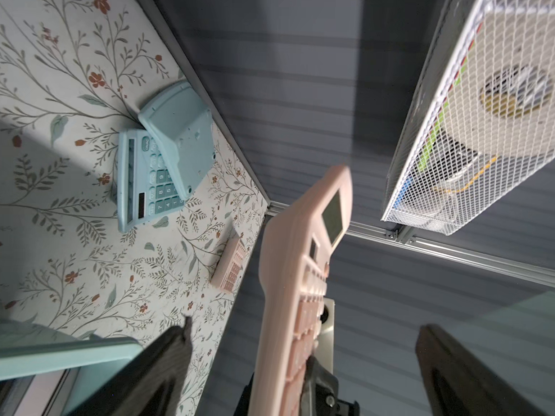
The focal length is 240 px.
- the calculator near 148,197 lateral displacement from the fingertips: Left: 8.3 in.
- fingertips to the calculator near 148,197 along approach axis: 9.4 in.
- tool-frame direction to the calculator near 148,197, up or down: Down.
